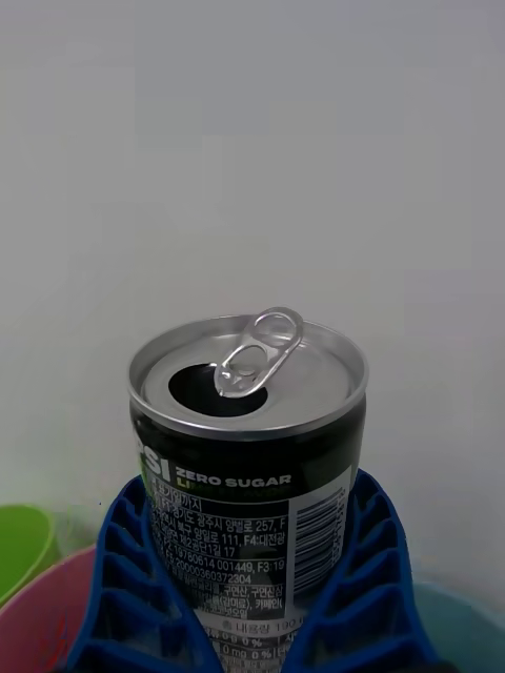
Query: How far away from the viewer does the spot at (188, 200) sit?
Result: about 27.0 cm
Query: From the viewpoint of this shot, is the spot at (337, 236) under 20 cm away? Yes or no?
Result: no
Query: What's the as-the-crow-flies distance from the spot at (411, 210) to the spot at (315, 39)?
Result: about 11.2 cm
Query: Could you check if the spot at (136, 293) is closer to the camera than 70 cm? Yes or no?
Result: yes
